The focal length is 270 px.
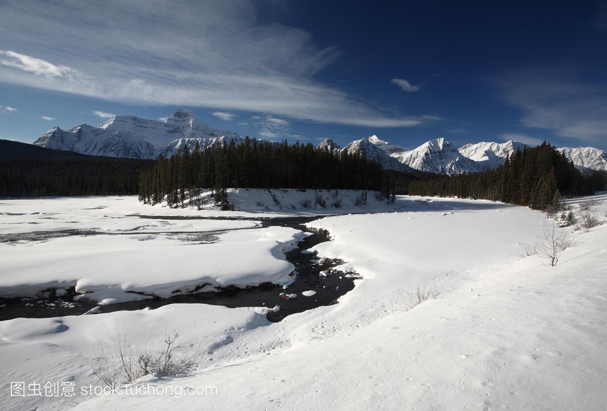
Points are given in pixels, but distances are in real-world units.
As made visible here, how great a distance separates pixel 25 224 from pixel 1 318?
35.1 metres

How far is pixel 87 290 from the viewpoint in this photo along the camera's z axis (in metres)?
12.3

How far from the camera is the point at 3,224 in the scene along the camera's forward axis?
114 ft

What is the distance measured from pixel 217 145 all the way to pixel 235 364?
7153 cm

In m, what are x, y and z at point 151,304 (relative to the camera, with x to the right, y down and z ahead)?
(-6.54, 4.26, 11.40)

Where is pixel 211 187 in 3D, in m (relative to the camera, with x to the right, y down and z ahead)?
(-22.09, -4.34, 63.81)

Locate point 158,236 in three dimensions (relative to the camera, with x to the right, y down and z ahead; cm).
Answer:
(-1464, 316, 2678)

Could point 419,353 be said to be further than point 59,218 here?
No

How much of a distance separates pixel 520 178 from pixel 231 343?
255 ft

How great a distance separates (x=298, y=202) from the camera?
66000mm

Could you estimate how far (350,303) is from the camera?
35.7 feet

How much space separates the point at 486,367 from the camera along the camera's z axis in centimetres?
358

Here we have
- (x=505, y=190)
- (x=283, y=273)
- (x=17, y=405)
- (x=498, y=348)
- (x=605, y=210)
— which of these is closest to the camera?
(x=498, y=348)

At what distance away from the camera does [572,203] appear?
166 ft

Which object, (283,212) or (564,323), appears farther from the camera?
(283,212)

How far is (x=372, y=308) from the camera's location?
10352 millimetres

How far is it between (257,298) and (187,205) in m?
53.9

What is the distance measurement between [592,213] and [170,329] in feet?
135

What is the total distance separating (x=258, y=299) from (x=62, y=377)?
281 inches

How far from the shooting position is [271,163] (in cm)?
6869

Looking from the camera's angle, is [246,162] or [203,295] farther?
[246,162]

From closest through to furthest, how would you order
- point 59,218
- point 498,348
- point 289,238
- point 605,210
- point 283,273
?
1. point 498,348
2. point 283,273
3. point 289,238
4. point 605,210
5. point 59,218

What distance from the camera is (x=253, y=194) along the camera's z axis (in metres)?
62.3
